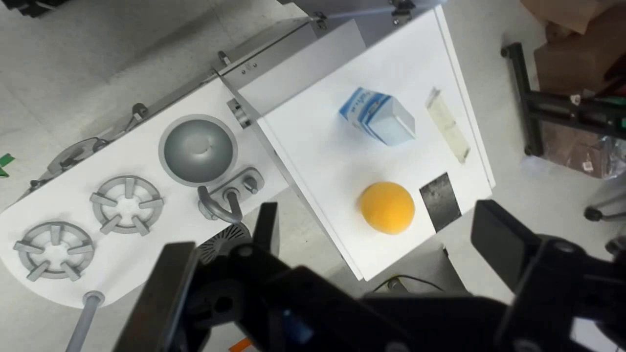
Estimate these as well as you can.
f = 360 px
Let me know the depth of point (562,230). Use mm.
2053 millimeters
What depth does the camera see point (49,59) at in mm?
1018 millimeters
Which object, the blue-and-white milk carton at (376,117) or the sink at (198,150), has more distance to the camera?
The sink
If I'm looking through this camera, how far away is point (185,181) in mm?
772 millimeters
